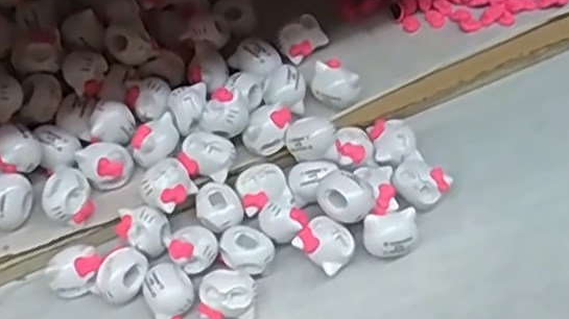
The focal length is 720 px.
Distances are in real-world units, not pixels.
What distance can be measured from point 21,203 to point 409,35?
0.226 meters

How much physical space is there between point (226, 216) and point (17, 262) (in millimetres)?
99

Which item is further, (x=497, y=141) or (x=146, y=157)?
(x=497, y=141)

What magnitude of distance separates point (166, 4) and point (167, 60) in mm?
36

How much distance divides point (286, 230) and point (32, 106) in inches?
5.46

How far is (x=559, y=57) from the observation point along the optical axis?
408 millimetres

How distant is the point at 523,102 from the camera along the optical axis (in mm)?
398

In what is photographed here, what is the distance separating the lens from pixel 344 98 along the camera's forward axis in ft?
1.194

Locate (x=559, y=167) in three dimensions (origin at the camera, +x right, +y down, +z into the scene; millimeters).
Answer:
(142, 4, 376)

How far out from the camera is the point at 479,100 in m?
0.398

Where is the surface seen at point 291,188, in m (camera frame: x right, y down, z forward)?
(0.004, 0.014, 0.353)

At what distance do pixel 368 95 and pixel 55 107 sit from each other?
15.9cm

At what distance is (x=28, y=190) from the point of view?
334 millimetres

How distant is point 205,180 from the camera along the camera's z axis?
1.134 feet

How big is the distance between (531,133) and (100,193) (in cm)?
22.6

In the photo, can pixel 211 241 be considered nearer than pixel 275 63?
Yes

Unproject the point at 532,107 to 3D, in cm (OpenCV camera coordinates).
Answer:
(13.6, -2.8, 39.6)

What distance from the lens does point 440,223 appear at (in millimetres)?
351

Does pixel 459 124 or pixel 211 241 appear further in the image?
pixel 459 124

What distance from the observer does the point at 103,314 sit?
33.1 cm

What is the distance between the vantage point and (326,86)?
1.200 ft
